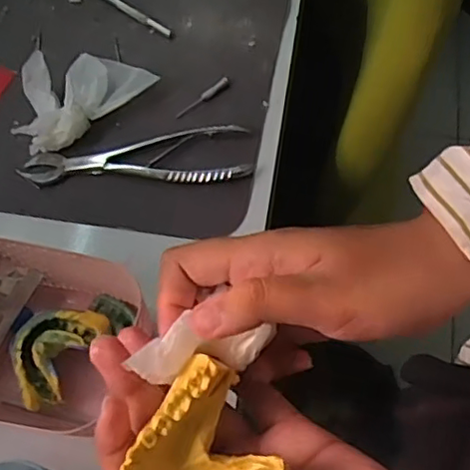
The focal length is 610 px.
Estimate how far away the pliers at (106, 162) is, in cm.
53.2
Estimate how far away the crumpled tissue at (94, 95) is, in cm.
55.3
